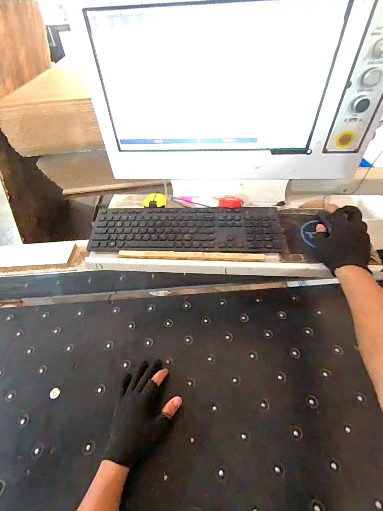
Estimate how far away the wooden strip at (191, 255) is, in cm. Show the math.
Endpoints: (118, 254), (264, 258)
Actual size ≈ 31.7 cm
Size in the image = √((264 - 118)² + (258 - 254)²) = 146 px
Focal length ≈ 240 px
Depth = focal length · actual size / size in the image = 240 · 31.7 / 146 = 52.1 cm
